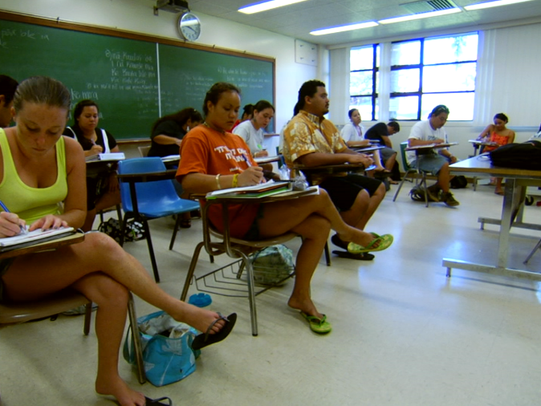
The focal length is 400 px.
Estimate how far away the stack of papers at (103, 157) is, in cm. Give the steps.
Edge pixels: (85, 158), (125, 156)
True size ≈ 26.3 cm
Size in the image = sqrt((125 - 85)^2 + (158 - 156)^2) = 40 px
Depth = focal length * true size / size in the image = 400 * 26.3 / 40 = 263.0 cm
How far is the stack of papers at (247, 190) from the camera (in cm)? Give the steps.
Edge pixels: (207, 198), (289, 183)
True size ≈ 34.9 cm
Size in the image = sqrt((289 - 207)^2 + (198 - 183)^2) = 83 px
Depth = focal length * true size / size in the image = 400 * 34.9 / 83 = 168.2 cm
